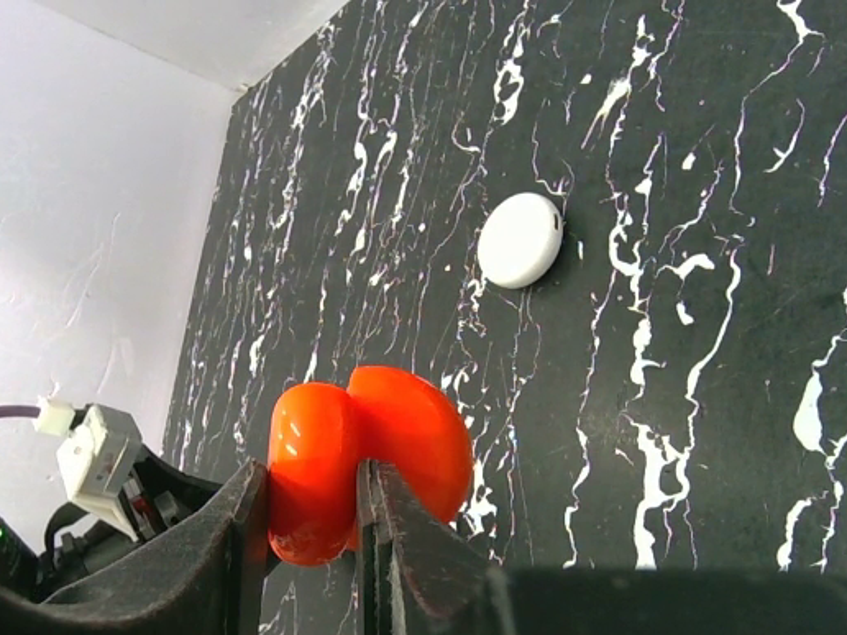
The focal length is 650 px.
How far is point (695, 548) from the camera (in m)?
0.241
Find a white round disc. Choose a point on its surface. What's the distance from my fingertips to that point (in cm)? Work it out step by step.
Where the fingertips would meet: pixel (315, 472), depth ~ 14.9 cm
White round disc: pixel (519, 245), depth ~ 32.9 cm
Forward = object depth - fingertip depth = 32.9 - 14.9 = 18.0 cm
Right of the fingertips ~ 9.4 cm
Down from the fingertips ~ -9.6 cm
Total distance = sqrt(forward**2 + right**2 + down**2) = sqrt(18.0**2 + 9.4**2 + (-9.6)**2) = 22.5 cm
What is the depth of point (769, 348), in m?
0.232
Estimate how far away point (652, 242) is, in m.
0.282
